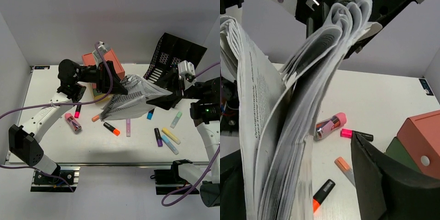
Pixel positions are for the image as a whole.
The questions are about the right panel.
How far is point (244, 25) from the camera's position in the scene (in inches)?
31.93

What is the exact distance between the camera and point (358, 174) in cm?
11.8

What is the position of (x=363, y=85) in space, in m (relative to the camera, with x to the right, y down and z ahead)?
(0.139, -0.099, 0.890)

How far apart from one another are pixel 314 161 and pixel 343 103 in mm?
270

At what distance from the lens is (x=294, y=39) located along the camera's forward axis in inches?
34.15

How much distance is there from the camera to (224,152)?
579 millimetres

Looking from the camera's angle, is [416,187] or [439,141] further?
[439,141]

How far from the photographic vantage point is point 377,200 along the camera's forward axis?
8.2cm

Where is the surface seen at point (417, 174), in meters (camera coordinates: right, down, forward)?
(0.033, 0.025, 0.082)

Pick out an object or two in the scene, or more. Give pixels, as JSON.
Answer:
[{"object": "booklet", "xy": [278, 143]}]

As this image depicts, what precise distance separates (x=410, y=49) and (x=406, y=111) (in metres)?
0.30

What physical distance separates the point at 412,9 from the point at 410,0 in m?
0.70

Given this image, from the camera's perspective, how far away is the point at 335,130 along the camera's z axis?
0.70 metres

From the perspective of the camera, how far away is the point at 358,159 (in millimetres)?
120

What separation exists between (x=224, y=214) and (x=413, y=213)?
0.198ft

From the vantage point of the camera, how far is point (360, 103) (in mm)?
817

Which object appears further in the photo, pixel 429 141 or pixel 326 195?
pixel 326 195

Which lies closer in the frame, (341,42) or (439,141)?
(341,42)
